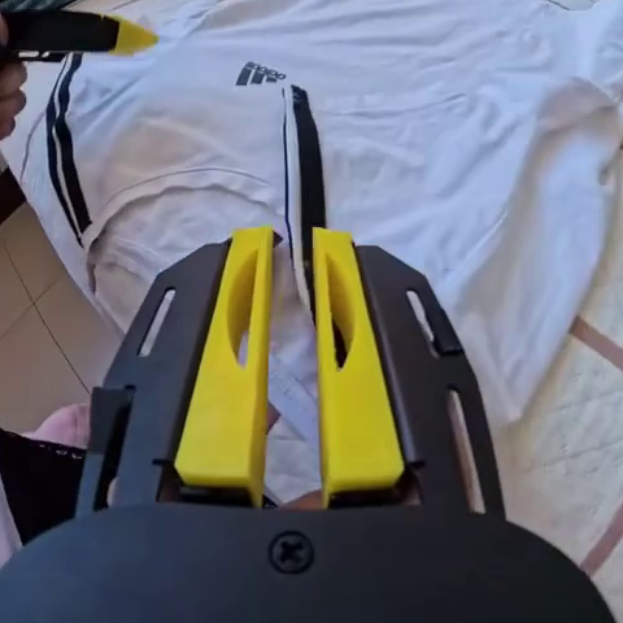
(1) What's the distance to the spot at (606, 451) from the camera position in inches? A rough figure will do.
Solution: 7 inches
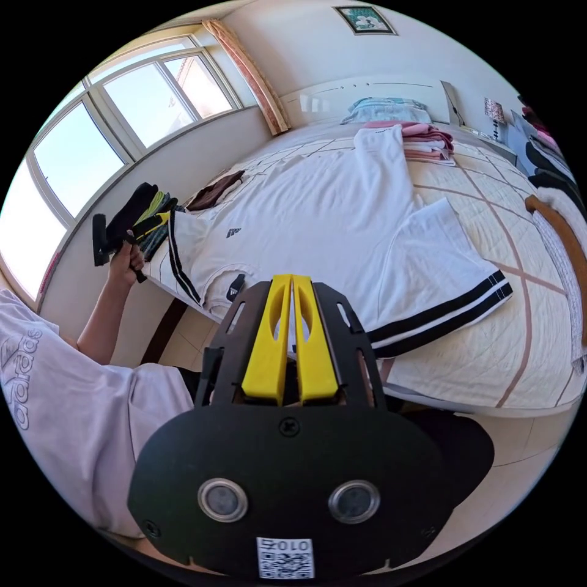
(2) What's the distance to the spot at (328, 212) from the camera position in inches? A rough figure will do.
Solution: 14 inches
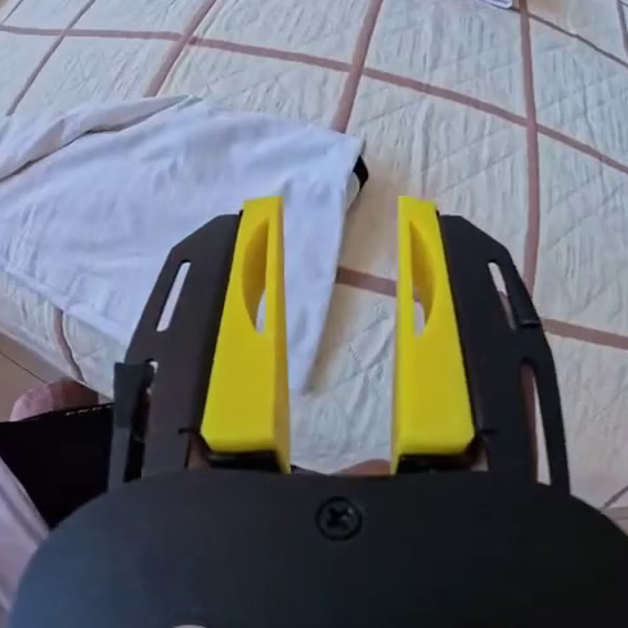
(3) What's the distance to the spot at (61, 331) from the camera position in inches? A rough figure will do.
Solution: 14 inches
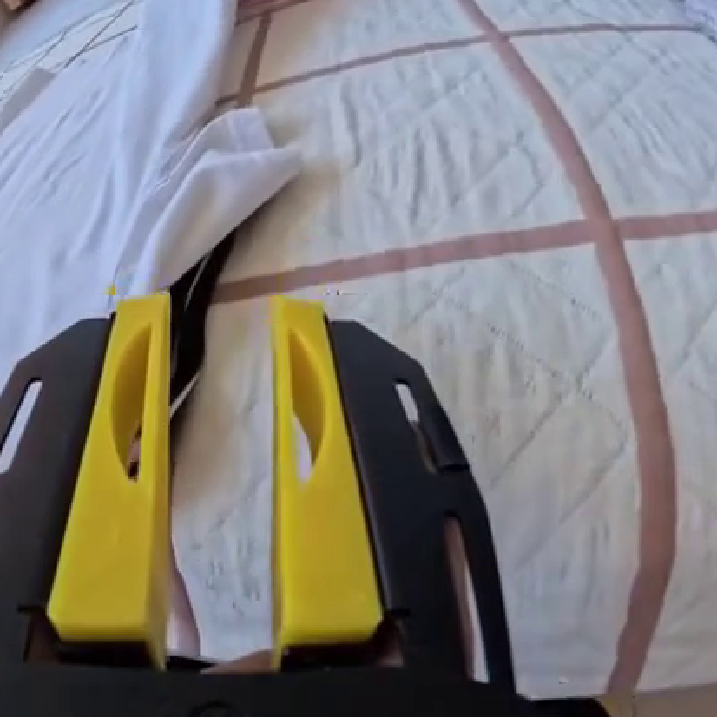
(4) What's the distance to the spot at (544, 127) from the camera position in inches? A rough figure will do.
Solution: 11 inches
